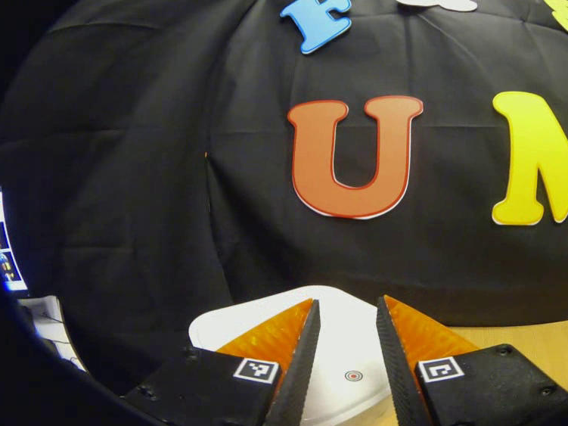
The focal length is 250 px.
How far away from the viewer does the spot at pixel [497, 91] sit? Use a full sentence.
Relative to the camera, the spot at pixel [497, 91] sits at a depth of 0.260 m.
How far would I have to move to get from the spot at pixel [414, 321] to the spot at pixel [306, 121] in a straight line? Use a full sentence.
distance from the spot at pixel [414, 321] to the spot at pixel [306, 121] is roughly 0.506 m
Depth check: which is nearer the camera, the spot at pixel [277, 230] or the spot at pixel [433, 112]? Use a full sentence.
In this photo, of the spot at pixel [277, 230] and the spot at pixel [433, 112], the one closer to the camera is the spot at pixel [433, 112].
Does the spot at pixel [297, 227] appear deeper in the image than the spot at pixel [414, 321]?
yes
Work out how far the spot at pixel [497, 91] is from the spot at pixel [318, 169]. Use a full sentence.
distance from the spot at pixel [497, 91] to the spot at pixel [318, 169] is roughly 0.419 m
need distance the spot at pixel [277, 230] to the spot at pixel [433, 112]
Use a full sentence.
A string stretched from the spot at pixel [277, 230] to the spot at pixel [433, 112] would measure 0.455 m.
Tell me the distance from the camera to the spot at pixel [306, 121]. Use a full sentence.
The spot at pixel [306, 121] sits 0.507 m from the camera.
